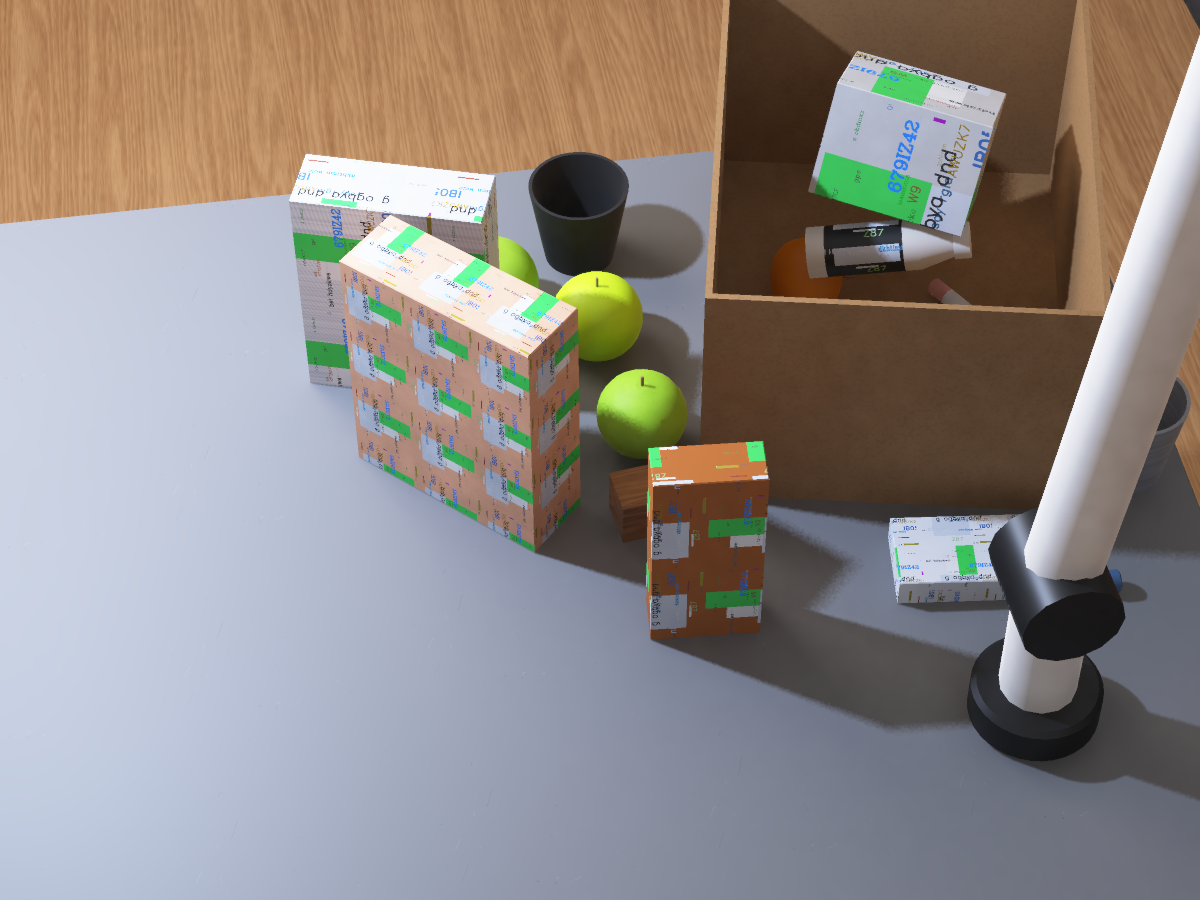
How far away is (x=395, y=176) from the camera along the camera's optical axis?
217.7cm

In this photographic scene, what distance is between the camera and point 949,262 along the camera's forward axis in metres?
2.401

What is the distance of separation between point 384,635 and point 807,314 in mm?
405

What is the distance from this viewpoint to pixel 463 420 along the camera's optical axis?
212.8cm

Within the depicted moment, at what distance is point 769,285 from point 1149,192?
0.703 meters

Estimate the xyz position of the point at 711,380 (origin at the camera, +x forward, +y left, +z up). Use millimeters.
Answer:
(2130, -85, 53)

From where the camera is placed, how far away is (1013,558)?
1959 mm

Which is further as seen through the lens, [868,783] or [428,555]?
[428,555]

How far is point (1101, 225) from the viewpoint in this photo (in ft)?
6.942

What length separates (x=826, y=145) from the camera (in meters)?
2.237

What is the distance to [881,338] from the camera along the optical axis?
6.835ft

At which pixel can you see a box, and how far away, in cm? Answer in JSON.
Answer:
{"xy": [906, 143], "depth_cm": 222.0}

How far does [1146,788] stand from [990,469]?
29.0 centimetres

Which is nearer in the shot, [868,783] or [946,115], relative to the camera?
[868,783]

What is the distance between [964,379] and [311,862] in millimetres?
606

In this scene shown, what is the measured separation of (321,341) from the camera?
7.452ft

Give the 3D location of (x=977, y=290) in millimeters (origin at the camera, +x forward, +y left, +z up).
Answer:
(2378, -322, 136)
